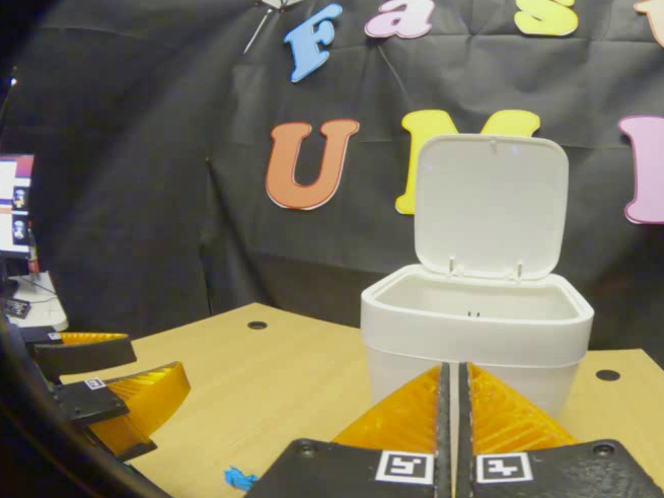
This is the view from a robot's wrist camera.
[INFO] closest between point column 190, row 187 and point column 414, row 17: Point column 414, row 17
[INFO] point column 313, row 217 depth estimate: 93.9 cm
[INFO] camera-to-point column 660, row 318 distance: 43.7 cm
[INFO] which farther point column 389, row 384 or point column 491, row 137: Point column 491, row 137
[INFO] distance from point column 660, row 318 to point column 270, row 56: 158.5 cm
